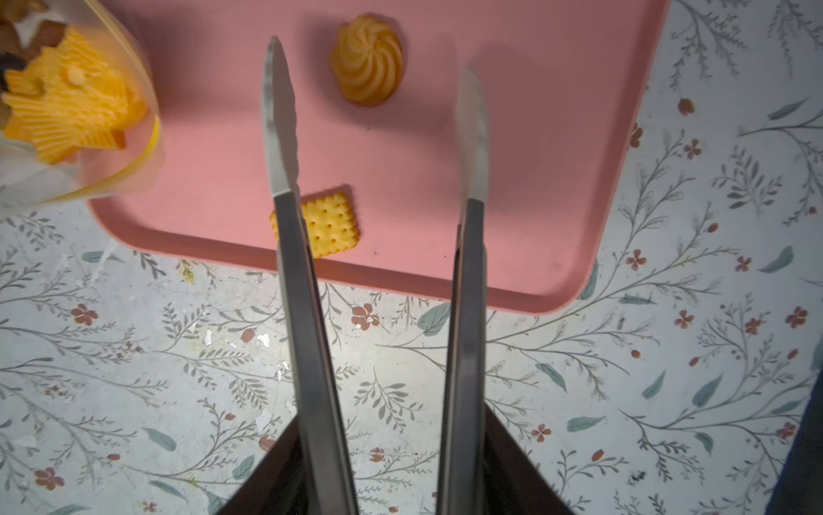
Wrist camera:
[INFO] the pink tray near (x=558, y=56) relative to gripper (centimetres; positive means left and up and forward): -9.3, 10.9, 14.0
